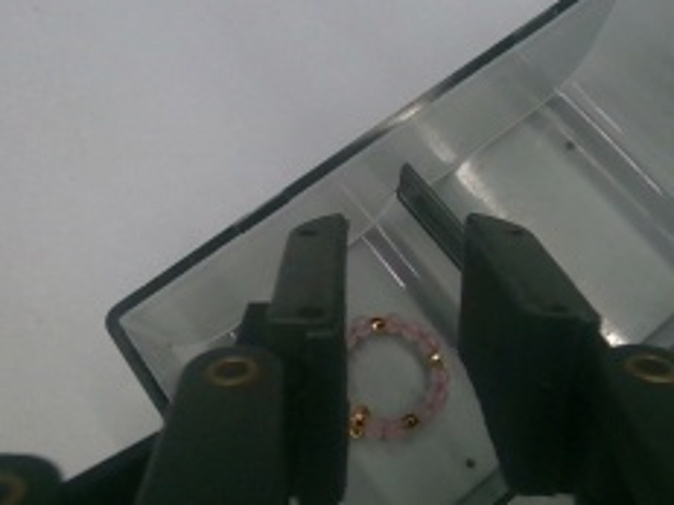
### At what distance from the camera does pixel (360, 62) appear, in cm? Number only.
16.9

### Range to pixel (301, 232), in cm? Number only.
10.7

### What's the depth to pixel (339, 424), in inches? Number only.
2.9

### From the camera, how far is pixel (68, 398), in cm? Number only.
14.3

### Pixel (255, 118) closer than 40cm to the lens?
Yes

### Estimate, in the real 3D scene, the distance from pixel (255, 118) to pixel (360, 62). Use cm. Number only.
3.2

